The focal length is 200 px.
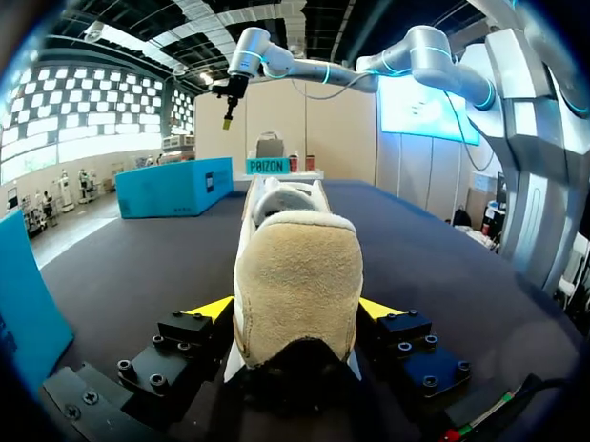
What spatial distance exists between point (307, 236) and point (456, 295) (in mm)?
227

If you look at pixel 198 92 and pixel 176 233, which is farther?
pixel 198 92

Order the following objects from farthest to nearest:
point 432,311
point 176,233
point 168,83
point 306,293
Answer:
point 168,83, point 176,233, point 432,311, point 306,293

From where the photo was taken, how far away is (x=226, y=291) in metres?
0.21

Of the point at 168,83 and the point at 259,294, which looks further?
the point at 168,83

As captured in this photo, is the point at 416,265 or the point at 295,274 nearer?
the point at 295,274

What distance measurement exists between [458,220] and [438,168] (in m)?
0.72

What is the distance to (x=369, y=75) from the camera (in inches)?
24.42

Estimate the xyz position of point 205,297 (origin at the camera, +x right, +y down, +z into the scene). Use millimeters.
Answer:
(-98, 83, 193)

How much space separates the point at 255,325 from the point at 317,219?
0.05 metres

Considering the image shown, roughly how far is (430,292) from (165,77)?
7.85 m

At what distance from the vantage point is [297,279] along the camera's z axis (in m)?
0.07

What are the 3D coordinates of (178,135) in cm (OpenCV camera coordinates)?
(-256.6, -189.2, 363.0)

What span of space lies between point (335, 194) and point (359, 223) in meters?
0.30

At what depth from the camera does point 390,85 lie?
1.56 meters

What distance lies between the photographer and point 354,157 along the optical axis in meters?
2.13

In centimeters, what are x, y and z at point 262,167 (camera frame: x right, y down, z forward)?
(-30.4, -50.6, 183.0)

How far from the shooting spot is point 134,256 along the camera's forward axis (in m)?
0.26

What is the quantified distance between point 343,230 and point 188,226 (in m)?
0.41

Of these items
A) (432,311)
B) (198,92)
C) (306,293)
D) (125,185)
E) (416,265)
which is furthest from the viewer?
(198,92)

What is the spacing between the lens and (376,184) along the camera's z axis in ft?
7.15

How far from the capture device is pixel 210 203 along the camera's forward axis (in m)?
0.55

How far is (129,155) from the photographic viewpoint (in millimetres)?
4098
